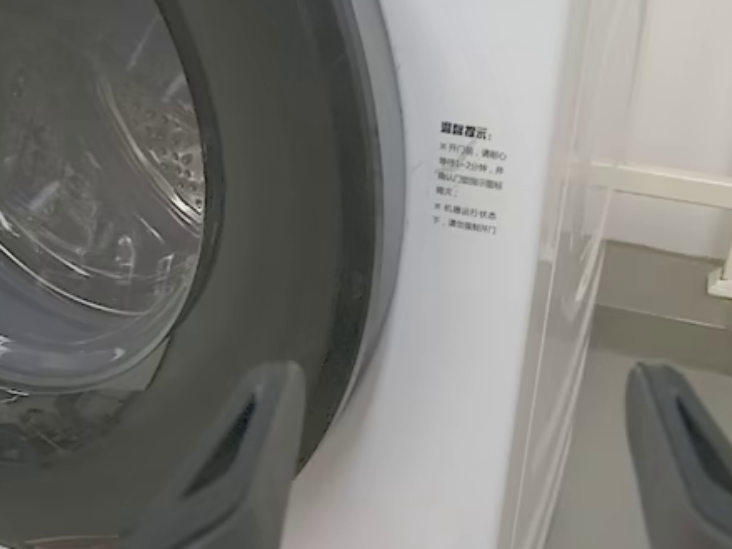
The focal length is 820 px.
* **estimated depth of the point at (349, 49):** 32 centimeters
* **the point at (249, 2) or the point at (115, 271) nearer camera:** the point at (249, 2)
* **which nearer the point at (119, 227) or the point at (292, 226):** the point at (292, 226)
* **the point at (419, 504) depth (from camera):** 44 centimeters
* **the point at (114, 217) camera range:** 48 centimeters
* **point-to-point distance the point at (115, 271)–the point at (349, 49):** 24 centimeters
